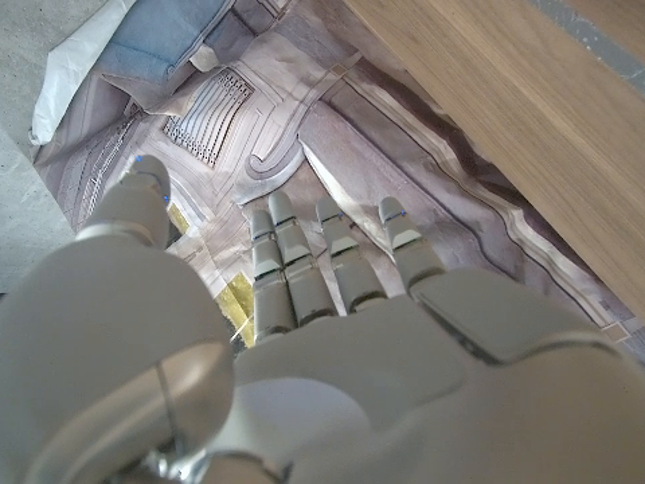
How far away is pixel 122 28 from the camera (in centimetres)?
65.2

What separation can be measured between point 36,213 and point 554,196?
1.402 metres

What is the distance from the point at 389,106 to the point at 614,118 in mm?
302

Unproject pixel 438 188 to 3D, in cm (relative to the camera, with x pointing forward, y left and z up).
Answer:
(51.3, -18.7, 7.9)

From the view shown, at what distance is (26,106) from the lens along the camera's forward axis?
27.92 inches

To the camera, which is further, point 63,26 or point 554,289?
point 63,26

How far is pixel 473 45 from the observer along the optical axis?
37.7 cm

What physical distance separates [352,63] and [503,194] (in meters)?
0.332

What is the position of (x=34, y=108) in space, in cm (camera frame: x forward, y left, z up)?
(72.3, 76.1, 32.5)

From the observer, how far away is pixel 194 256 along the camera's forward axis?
0.593 metres

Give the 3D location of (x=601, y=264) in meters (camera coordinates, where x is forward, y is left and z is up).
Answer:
(0.444, -0.373, -0.028)

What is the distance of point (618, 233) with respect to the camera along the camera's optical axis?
1.245ft

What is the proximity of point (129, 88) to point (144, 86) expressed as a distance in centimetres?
4.1

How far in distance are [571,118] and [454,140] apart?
20.6 centimetres

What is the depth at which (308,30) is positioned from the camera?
0.578 metres

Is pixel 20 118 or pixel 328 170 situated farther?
pixel 20 118

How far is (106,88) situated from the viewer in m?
0.720

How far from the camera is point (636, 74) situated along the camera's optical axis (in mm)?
252

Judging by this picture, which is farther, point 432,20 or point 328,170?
point 328,170

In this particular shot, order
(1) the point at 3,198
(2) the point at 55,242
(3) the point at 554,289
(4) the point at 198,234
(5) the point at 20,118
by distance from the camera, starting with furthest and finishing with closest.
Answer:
(2) the point at 55,242
(1) the point at 3,198
(5) the point at 20,118
(4) the point at 198,234
(3) the point at 554,289

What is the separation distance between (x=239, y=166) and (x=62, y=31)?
536 millimetres

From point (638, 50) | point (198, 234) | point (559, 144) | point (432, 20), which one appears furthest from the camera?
point (198, 234)

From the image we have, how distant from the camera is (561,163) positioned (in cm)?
38.3
